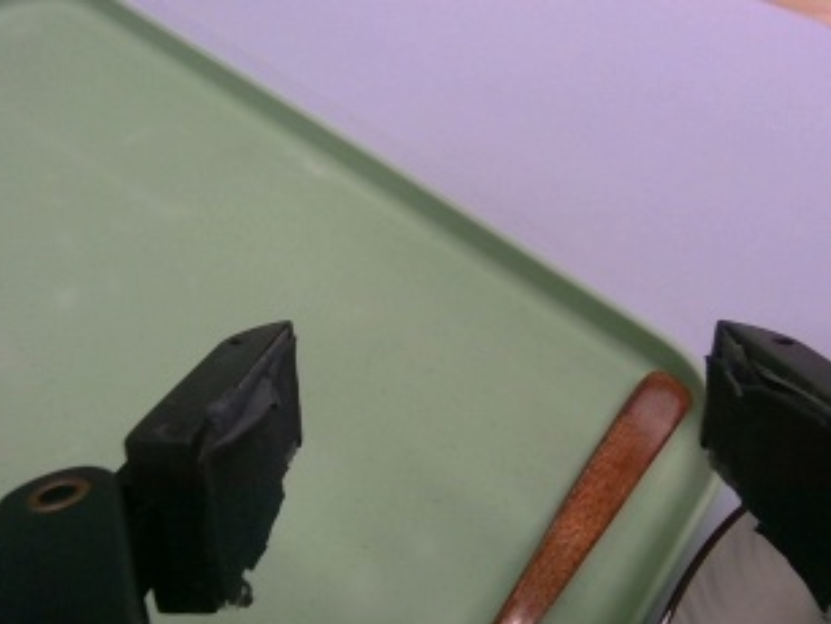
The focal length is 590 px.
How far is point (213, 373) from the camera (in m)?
0.077
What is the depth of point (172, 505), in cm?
6.5
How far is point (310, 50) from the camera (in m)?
0.277
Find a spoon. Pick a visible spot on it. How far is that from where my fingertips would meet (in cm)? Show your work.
Where the fingertips would meet: at (499, 359), depth: about 11.2 cm
Spoon: at (590, 511), depth: about 16.5 cm
Ahead = object depth - fingertip depth = 16.5 - 11.2 = 5.3 cm
Right of the fingertips: about 3.0 cm
Down from the fingertips: about 4.6 cm
Straight-line distance = sqrt(ahead^2 + right^2 + down^2) = sqrt(5.3^2 + 3.0^2 + 4.6^2) = 7.6 cm
